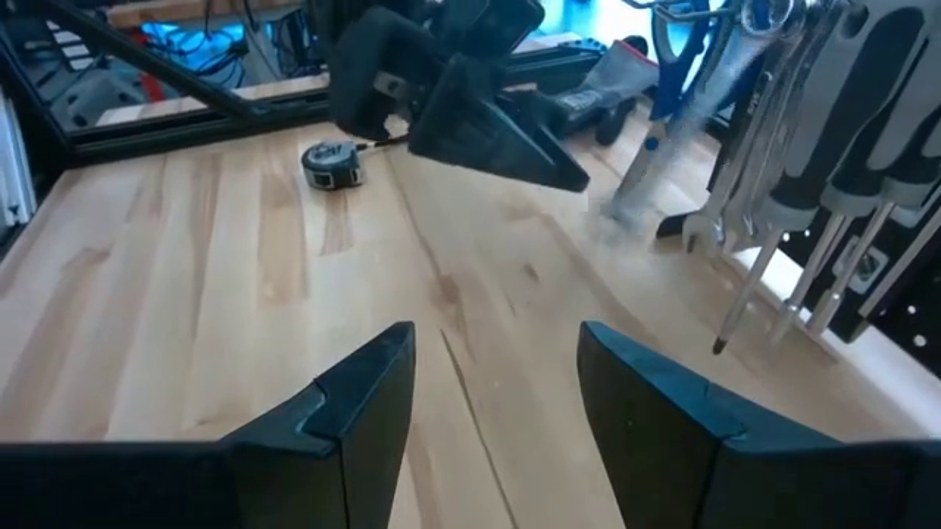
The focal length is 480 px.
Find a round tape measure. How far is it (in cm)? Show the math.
Position in the image: (331, 163)
Endpoints: (304, 170), (358, 160)
Span in the image = sqrt((358 - 304)**2 + (170 - 160)**2) = 55 px
Actual span ~ 5.5 cm
Depth = focal length * actual span / span in the image = 480 * 5.5 / 55 = 48.0 cm
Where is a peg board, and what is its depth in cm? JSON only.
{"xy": [922, 306], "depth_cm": 26.6}
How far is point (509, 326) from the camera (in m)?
0.345
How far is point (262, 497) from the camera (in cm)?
4.1
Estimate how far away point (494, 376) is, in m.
0.313
